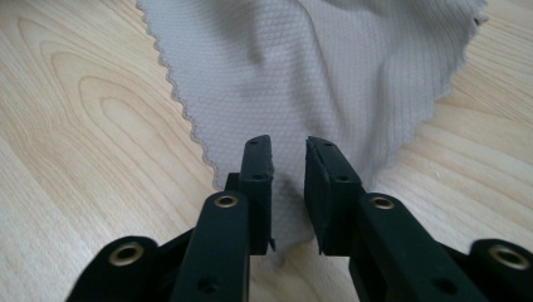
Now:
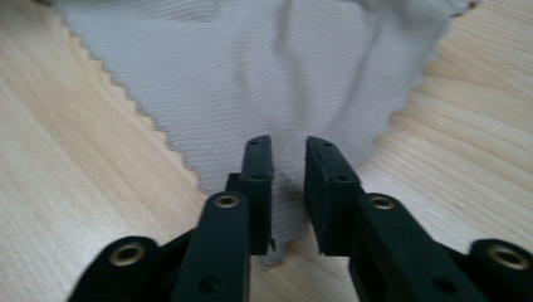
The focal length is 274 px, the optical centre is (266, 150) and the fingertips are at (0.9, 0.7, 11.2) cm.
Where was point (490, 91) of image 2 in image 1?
[500, 121]
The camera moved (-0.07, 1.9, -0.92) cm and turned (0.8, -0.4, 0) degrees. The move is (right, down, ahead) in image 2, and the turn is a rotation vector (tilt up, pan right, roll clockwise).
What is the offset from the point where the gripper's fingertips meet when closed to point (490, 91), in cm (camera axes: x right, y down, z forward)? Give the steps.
In image 1: (500, 121)
Lens distortion: small
With the camera's turn undone = (500, 121) rotated by (-0.8, 0.4, 0) degrees = (503, 125)
Shift in y = 125 − 91 = 34 px
Pixels from centre = 125 − 150 = -25 px
Depth = (focal length × move down − pixels from centre × move ahead) / shift = (274 × 1.9 − (-25) × (-0.92)) / 34 = (520.6 − 23) / 34 = 497.6 / 34 = 14.6 cm
Right of the camera ≈ 12.1 cm
Down from the camera ≈ -3.2 cm
Offset = (right, down, depth) − fingertips = (12.1, -3.2, 14.6) − (0.9, 0.7, 11.2) = (11.2, -3.9, 3.4) cm
Between the fingers? no
